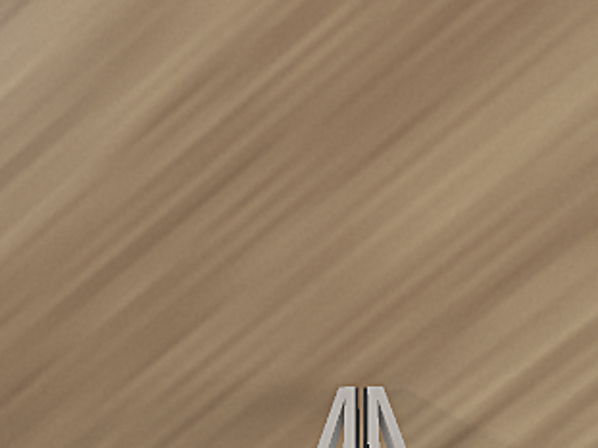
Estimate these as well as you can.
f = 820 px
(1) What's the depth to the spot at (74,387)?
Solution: About 15.5 centimetres.
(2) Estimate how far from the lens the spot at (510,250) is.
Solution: Roughly 13.8 centimetres from the viewpoint.
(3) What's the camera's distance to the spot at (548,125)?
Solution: The camera is 13.5 centimetres from the spot at (548,125).
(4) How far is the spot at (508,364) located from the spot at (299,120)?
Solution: Roughly 5.6 centimetres in a straight line.
